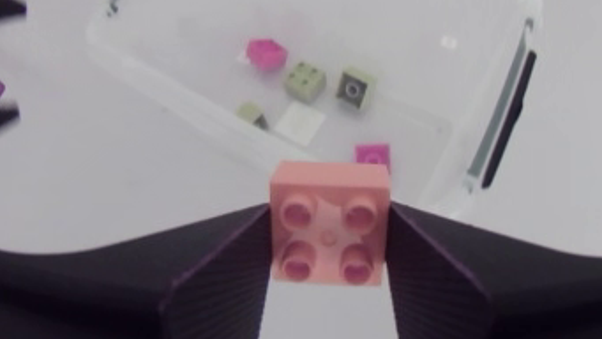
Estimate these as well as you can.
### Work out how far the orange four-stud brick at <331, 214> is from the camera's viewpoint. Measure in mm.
99 millimetres.

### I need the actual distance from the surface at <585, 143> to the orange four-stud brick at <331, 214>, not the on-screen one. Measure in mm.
371 millimetres.

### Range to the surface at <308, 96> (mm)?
394 millimetres.

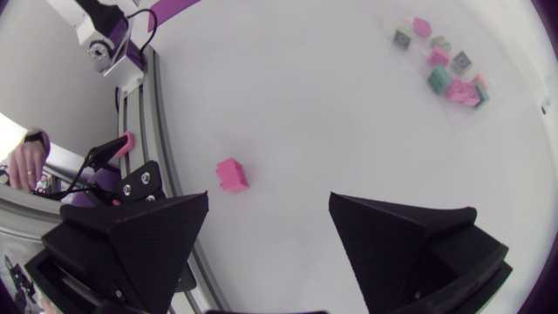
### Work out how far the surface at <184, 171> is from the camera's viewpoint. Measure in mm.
249 millimetres.

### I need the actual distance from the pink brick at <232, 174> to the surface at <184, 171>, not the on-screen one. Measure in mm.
90 millimetres.

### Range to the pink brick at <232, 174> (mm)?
201 millimetres.

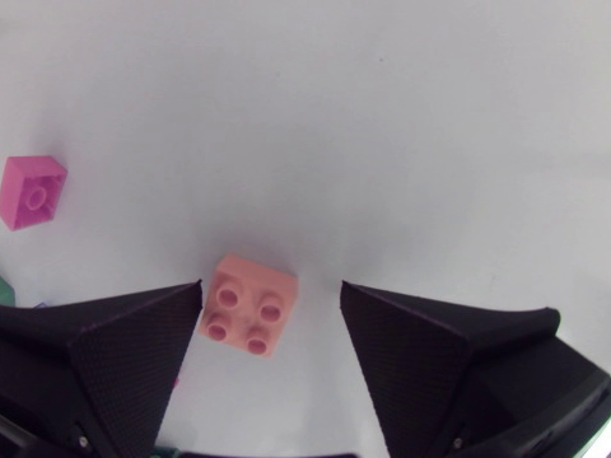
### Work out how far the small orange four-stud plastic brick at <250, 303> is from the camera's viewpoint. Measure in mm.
101 millimetres.

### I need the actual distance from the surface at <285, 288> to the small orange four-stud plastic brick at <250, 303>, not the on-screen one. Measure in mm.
14 millimetres.

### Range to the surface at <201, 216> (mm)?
114 millimetres.

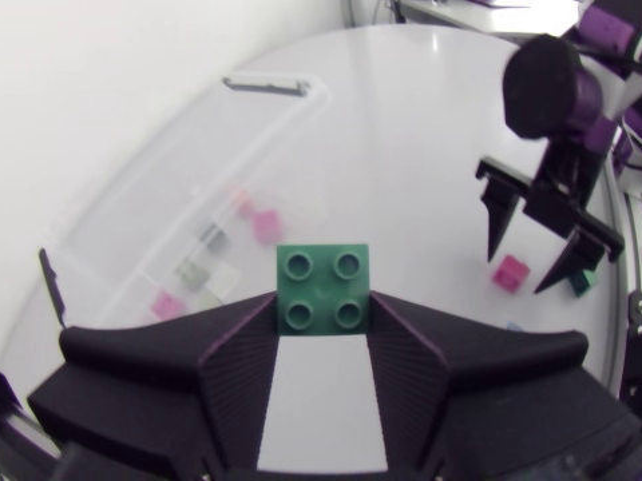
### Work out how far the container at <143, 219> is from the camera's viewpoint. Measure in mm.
308 millimetres.

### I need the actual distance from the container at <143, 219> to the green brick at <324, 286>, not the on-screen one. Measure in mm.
298 millimetres.

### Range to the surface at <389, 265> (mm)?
323 millimetres.

